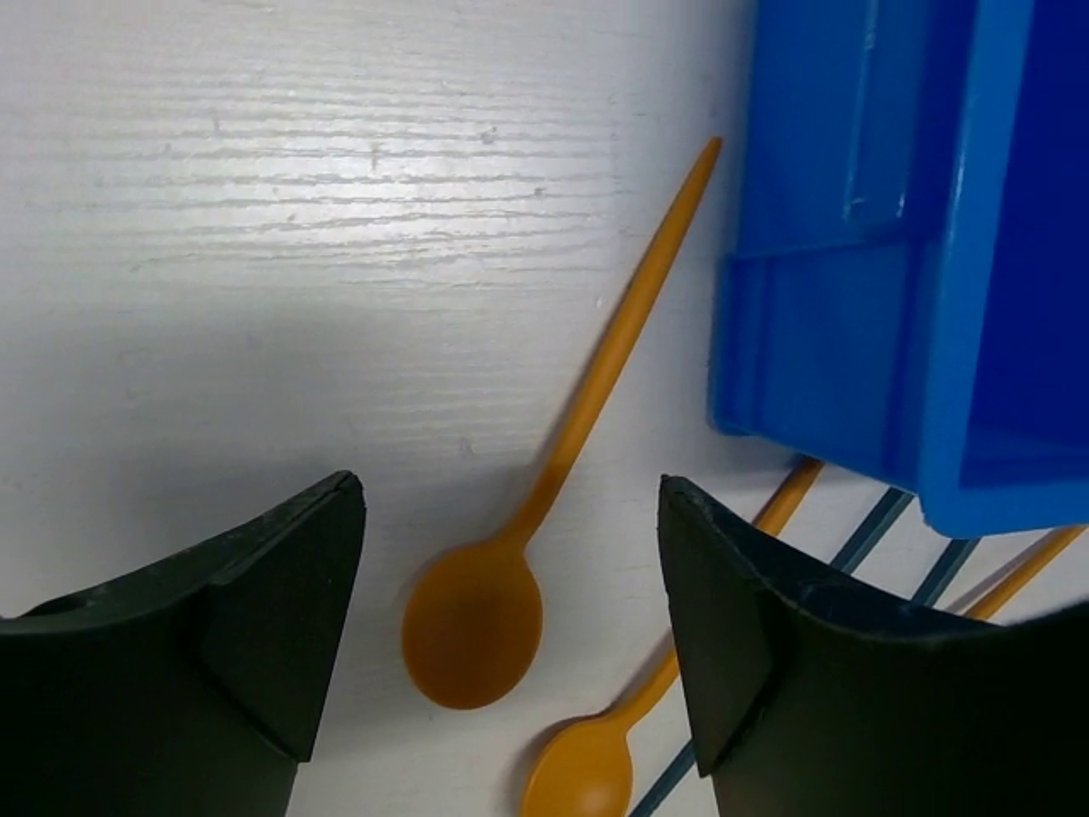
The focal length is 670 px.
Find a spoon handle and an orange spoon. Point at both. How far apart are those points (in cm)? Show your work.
Spoon handle: at (652, 271), depth ≈ 19.0 cm
Orange spoon: at (470, 628), depth ≈ 18.2 cm
Difference in the image plane ≈ 11.2 cm
Depth difference = 19.0 - 18.2 = 0.8 cm
Straight-line distance = sqrt(difference in the image plane^2 + depth difference^2) = sqrt(11.2^2 + 0.8^2) = 11.2 cm
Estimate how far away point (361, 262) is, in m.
0.17
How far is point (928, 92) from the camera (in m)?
0.12
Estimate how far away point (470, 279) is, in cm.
17.8
